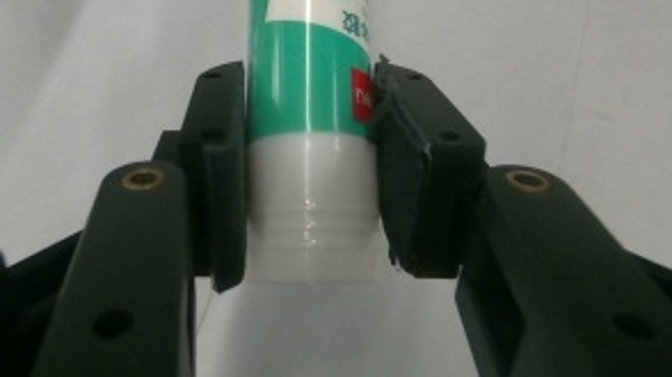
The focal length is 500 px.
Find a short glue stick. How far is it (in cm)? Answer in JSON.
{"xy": [312, 202], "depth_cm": 7.8}
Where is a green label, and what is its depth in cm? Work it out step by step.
Location: (309, 92)
Edges: (252, 9), (364, 9)
Apparent span = 364 - 252 = 112 px
True span: about 2.0 cm
Depth = focal length * true span / apparent span = 500 * 2.0 / 112 = 8.9 cm
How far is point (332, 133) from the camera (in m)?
0.08
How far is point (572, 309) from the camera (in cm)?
5.0
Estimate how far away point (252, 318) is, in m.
0.14
